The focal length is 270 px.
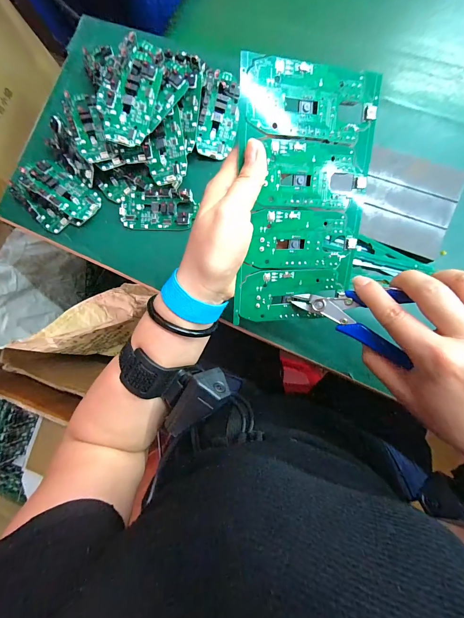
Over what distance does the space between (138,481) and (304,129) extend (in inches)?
13.38

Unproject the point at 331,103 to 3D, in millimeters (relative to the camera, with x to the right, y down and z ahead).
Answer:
(72, -151, 200)

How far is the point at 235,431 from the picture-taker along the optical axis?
1.175 feet

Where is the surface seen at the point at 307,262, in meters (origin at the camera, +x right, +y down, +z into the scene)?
(0.064, -0.040, 0.235)

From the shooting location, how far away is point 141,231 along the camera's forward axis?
1.087 ft

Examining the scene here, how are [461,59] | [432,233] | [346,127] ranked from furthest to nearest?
[461,59]
[432,233]
[346,127]

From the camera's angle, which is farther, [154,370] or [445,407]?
[154,370]

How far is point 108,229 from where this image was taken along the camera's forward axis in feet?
1.110

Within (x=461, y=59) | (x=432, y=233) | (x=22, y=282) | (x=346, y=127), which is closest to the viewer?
(x=346, y=127)

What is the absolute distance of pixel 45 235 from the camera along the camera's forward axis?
347mm

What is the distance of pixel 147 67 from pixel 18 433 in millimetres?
807

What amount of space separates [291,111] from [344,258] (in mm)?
123

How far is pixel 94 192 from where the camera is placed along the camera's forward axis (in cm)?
34.0

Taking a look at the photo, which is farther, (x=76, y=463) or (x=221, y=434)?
(x=221, y=434)

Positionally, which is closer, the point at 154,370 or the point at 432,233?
the point at 154,370

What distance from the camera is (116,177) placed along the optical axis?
337mm

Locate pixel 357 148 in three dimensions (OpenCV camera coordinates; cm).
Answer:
(9.8, -12.5, 21.5)

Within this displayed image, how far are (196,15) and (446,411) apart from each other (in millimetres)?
546

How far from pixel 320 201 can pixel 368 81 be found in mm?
87

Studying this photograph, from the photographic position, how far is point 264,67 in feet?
0.595

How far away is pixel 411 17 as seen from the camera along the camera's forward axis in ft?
1.057

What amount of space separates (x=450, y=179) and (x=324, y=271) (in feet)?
0.605

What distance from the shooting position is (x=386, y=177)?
11.47 inches
